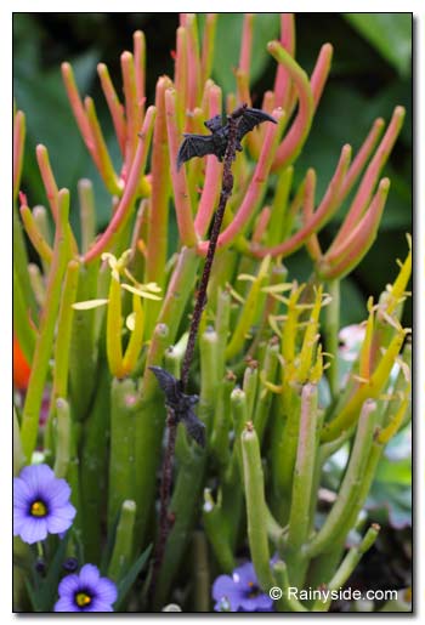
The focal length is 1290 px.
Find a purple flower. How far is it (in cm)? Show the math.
Position in the image: (40, 504)
Endpoints: (39, 465), (41, 539)
Span in the image = sqrt((41 - 39)**2 + (539 - 465)**2) = 74 px
Actual span ~ 2.4 cm
Depth = focal length * actual span / span in the image = 1290 * 2.4 / 74 = 41.8 cm
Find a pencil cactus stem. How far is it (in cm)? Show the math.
Position in the image: (45, 330)
Endpoints: (28, 461), (67, 192)
Span in the image = sqrt((67 - 28)**2 + (461 - 192)**2) = 272 px
Actual span ~ 9.0 cm
Depth = focal length * actual span / span in the image = 1290 * 9.0 / 272 = 42.7 cm
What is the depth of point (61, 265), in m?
0.409
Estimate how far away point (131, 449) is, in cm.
43.9
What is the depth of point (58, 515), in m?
0.419
